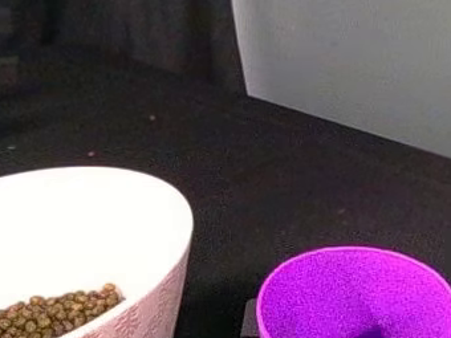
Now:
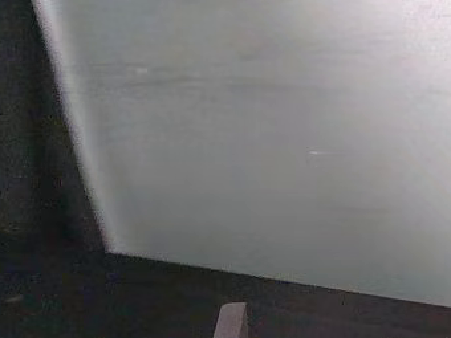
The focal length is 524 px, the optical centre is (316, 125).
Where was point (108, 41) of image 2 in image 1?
out of view
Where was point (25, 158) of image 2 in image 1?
[182, 2]
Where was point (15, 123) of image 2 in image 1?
out of view
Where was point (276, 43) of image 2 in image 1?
out of view
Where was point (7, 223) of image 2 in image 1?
[160, 63]
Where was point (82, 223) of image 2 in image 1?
[226, 74]
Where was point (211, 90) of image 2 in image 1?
out of view
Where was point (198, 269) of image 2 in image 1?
[334, 119]
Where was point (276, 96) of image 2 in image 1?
out of view
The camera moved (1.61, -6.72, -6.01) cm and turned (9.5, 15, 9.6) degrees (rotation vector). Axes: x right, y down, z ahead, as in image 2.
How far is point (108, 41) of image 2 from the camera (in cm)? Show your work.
Same point in image 1: out of view, so can't triangulate
Depth ≈ 93.0 cm
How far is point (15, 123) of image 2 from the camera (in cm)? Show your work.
Same point in image 1: out of view, so can't triangulate
Depth ≈ 90.9 cm
